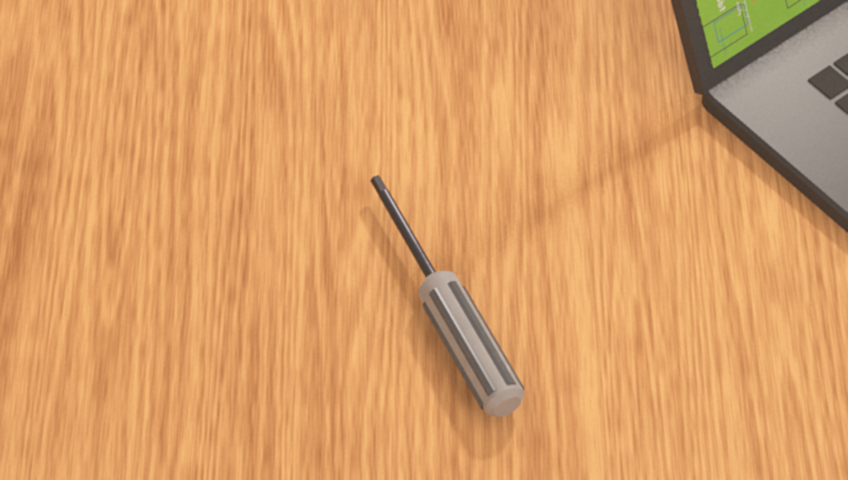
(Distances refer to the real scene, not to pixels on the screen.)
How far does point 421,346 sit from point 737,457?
154 millimetres

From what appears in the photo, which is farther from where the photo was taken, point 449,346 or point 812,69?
point 812,69

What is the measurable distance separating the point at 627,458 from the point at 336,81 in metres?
0.258

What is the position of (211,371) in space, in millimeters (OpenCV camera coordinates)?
(-97, 60, 1076)

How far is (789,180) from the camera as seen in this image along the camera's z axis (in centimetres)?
116.3

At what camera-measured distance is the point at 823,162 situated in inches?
45.68

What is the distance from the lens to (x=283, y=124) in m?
1.169

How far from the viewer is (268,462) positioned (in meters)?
1.048

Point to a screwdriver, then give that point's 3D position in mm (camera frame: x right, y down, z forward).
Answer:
(460,325), at (17, 39, 1076)

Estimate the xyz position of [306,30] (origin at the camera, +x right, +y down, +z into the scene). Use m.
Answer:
(-0.060, -0.108, 1.209)

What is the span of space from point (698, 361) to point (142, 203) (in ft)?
0.908

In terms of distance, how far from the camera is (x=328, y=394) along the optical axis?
1.073m

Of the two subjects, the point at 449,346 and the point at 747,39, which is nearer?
the point at 449,346

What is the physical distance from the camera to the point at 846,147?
116.7 cm

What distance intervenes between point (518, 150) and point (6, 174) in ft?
0.825

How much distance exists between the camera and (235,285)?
110.7cm

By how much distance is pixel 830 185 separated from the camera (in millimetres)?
1152
